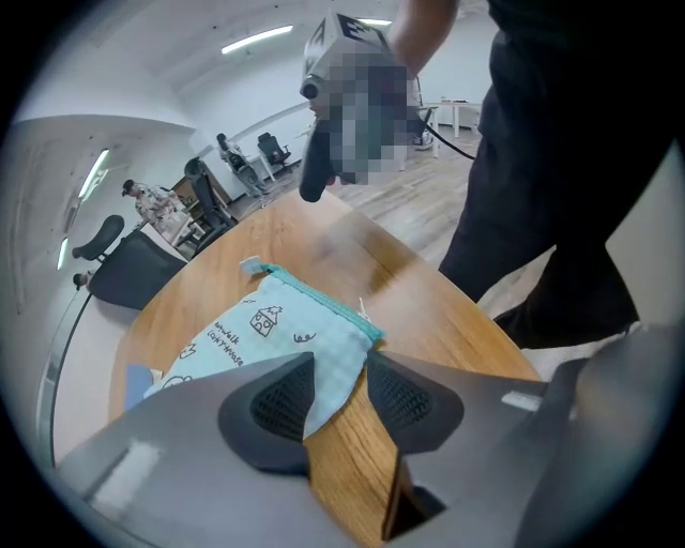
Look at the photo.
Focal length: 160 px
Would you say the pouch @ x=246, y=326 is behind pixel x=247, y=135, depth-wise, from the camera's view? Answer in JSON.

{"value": false}

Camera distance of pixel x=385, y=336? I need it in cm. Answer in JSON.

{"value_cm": 11.6}

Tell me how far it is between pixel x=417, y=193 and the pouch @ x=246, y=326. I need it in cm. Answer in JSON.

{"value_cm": 189.9}

